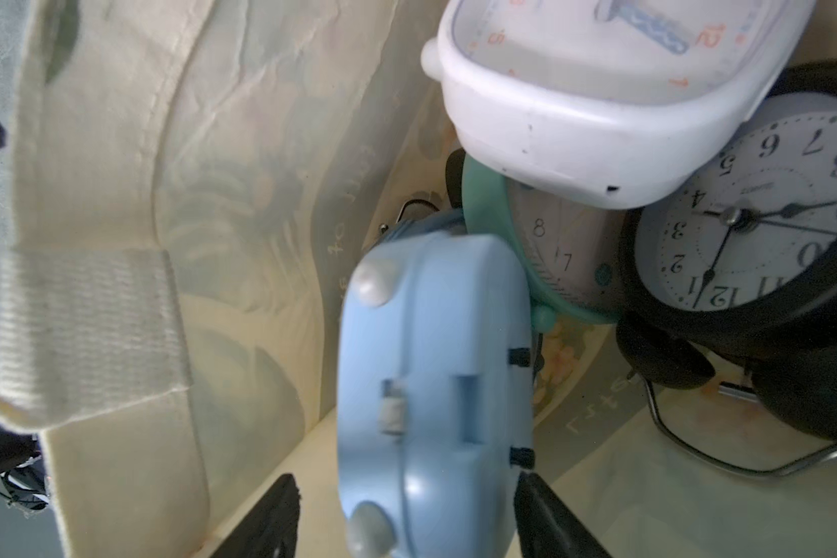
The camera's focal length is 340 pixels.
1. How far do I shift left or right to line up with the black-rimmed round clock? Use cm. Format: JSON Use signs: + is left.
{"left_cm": -11}
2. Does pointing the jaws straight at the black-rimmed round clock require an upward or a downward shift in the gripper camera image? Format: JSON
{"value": "up"}
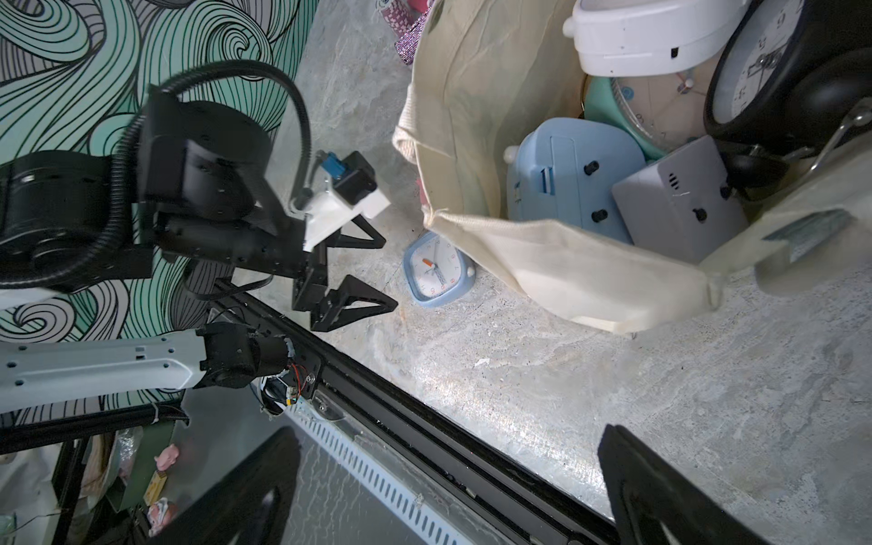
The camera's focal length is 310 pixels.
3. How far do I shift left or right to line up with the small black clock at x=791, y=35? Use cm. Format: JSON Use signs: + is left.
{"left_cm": -17}
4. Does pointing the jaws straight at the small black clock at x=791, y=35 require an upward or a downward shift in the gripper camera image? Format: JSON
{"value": "up"}
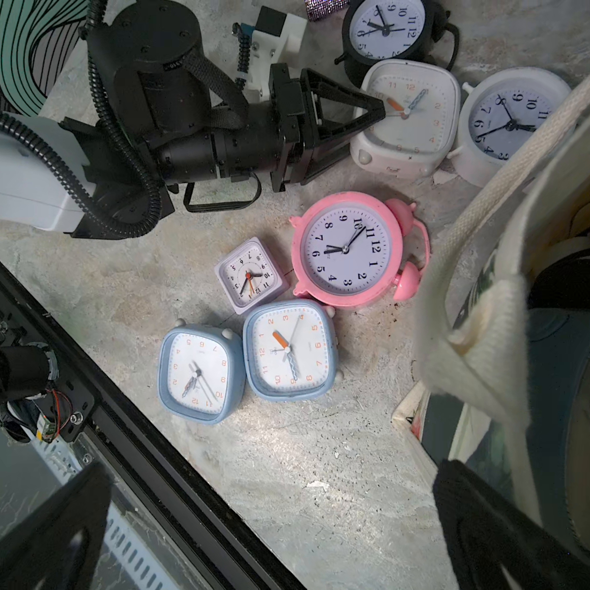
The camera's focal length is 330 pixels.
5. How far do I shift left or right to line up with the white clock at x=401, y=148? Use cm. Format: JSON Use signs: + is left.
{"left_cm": -12}
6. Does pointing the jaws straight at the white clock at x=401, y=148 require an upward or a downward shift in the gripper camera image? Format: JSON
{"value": "up"}
